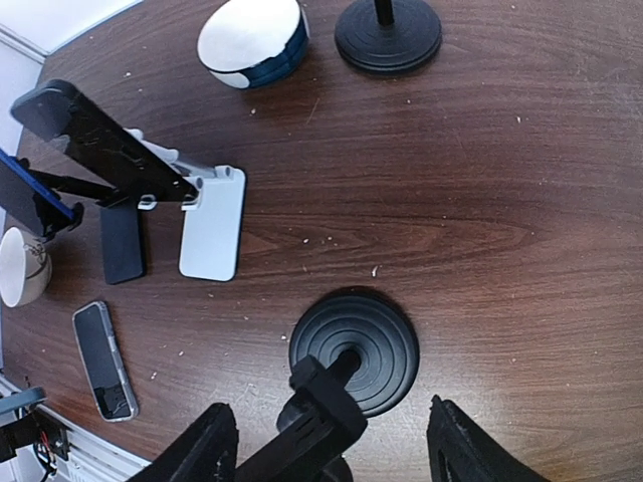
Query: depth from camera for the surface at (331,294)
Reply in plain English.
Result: About 0.294 metres from the camera.
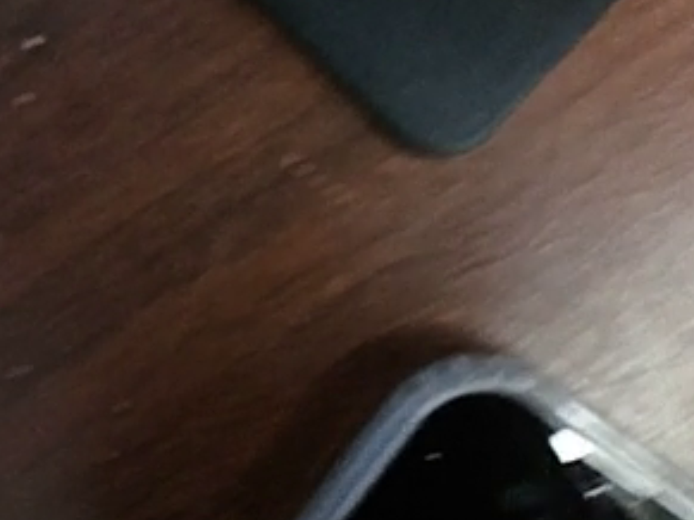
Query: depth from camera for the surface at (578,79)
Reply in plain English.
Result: About 0.115 metres from the camera.
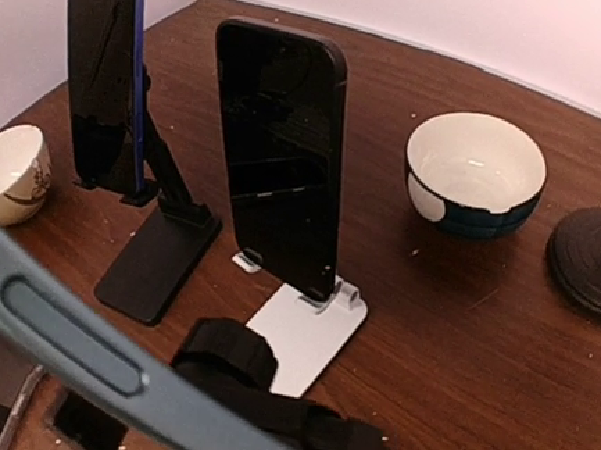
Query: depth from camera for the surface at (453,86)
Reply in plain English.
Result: About 0.511 metres from the camera.
